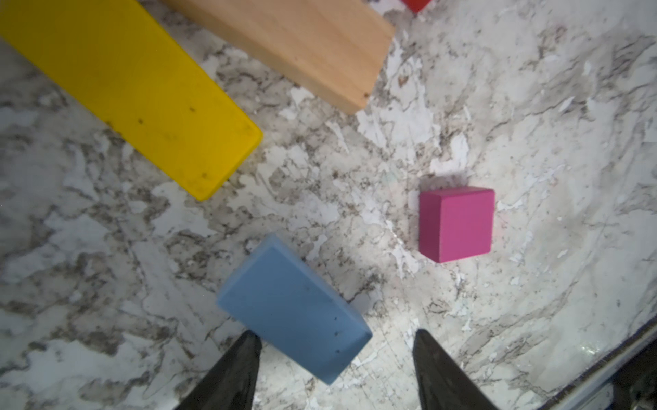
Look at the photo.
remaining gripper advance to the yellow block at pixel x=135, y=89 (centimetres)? around 1.1 centimetres
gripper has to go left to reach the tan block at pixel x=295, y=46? yes
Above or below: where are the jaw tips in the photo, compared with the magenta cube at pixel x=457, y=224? below
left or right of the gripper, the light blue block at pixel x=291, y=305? left
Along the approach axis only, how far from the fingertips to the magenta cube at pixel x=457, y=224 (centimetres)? around 2.7 centimetres
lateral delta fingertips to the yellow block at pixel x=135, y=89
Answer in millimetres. left 56 millimetres
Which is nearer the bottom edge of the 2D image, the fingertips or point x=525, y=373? point x=525, y=373
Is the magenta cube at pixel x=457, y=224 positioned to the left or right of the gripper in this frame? right
